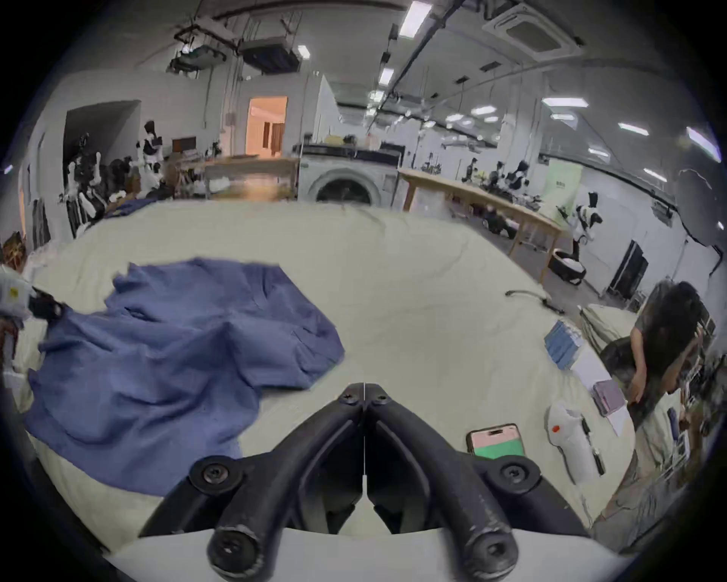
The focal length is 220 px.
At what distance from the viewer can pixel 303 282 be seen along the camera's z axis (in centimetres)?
36.6

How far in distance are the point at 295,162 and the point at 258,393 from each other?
4.415 feet

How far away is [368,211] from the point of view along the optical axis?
2.628ft

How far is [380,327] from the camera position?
1.011ft

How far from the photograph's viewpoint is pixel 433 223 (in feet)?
2.749

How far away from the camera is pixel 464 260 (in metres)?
0.572

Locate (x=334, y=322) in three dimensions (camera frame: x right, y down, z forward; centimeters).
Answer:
(-4.1, 4.5, 30.2)

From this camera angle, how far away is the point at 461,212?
14.535ft

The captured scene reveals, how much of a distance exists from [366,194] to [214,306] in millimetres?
1192

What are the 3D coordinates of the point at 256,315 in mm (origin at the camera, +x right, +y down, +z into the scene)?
(-142, 32, 262)

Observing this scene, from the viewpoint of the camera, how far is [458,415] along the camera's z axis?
0.680 feet

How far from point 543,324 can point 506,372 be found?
239 mm

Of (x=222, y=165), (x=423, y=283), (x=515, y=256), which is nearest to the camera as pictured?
(x=423, y=283)

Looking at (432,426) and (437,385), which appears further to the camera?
(437,385)

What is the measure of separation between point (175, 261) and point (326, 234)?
1.254 feet

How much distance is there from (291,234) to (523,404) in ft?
1.962

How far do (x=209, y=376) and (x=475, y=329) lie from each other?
0.393 m

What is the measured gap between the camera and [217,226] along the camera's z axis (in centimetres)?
52.4

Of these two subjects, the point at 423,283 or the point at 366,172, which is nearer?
the point at 423,283

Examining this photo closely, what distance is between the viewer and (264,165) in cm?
115.2

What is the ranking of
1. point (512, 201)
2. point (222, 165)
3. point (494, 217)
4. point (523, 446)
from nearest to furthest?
point (523, 446)
point (222, 165)
point (512, 201)
point (494, 217)

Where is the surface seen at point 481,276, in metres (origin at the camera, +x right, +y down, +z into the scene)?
(0.311, -0.040, 0.515)

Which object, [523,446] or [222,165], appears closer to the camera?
[523,446]
